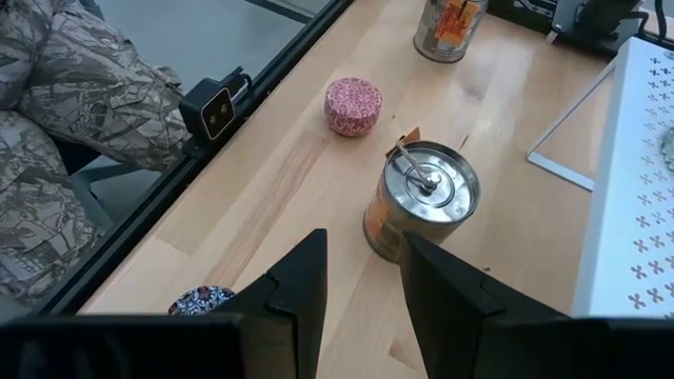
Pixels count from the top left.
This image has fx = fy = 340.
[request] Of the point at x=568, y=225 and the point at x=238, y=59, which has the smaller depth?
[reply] Between the point at x=238, y=59 and the point at x=568, y=225, the nearer to the camera turns out to be the point at x=568, y=225.
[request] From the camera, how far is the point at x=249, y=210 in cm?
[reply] The distance between the lens and the point at x=249, y=210 is 33.3 cm.
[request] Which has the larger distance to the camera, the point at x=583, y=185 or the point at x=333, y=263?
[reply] As for the point at x=583, y=185 and the point at x=333, y=263, the farther away is the point at x=583, y=185.
